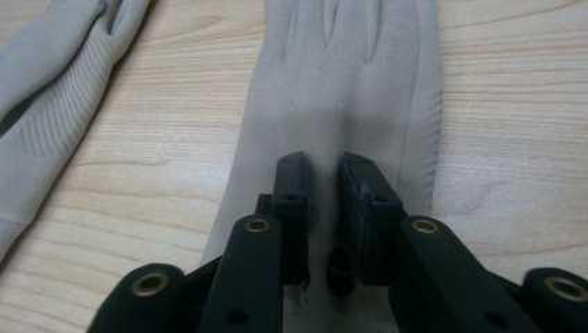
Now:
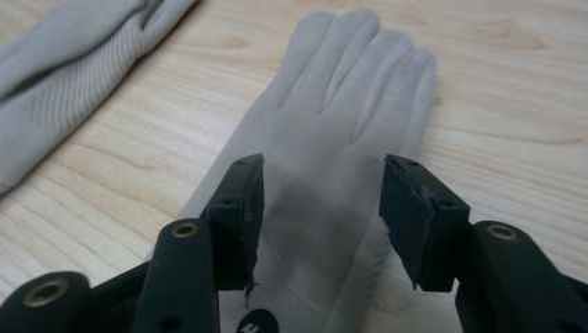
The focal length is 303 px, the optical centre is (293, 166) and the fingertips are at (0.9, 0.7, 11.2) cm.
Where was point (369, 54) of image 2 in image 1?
out of view
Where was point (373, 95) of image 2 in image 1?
[373, 11]
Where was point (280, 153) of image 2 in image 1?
[303, 96]
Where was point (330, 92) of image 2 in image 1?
[328, 24]
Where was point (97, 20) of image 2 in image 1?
[61, 36]
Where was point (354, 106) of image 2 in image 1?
[358, 27]
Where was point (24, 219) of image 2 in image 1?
[52, 253]
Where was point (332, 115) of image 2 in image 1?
[339, 42]
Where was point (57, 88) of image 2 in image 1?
[41, 115]
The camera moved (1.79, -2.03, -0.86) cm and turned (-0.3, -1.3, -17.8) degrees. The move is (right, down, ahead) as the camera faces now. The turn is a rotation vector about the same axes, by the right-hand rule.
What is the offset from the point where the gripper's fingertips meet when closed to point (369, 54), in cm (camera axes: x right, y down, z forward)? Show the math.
Match in image 1: out of view, so can't triangulate
Depth by eye ≈ 16.8 cm
Right of the camera = (x − centre x) × depth / focal length = (369 − 293) × 16.8 / 303 = 4.2 cm
Down from the camera = (y − centre y) × depth / focal length = (54 − 166) × 16.8 / 303 = -6.2 cm
From the fingertips = (right, down, depth) − fingertips = (4.2, -6.2, 16.8) − (0.9, 0.7, 11.2) = (3.3, -6.9, 5.6) cm
Would closing now pinch that exact spot? no
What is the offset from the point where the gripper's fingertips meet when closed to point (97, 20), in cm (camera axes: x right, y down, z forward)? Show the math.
Match in image 1: (61, 36)
Lens distortion: small
With the camera's turn undone = (61, 36) rotated by (0.3, 1.3, 17.8) degrees = (121, -27)
Shift in y = -27 − 20 = -47 px
Pixels from centre = -27 − 166 = -193 px
Depth = (focal length × move down − pixels from centre × move ahead) / shift = (303 × (-2.03) − (-193) × (-0.86)) / (-47) = (-615.09 − 165.98) / (-47) = -781.07 / (-47) = 16.6 cm
Right of the camera ≈ -10.9 cm
Down from the camera ≈ -8.1 cm
From the fingertips = (right, down, depth) − fingertips = (-10.9, -8.1, 16.6) − (0.9, 0.7, 11.2) = (-11.8, -8.8, 5.4) cm
Would closing now pinch that exact spot? no
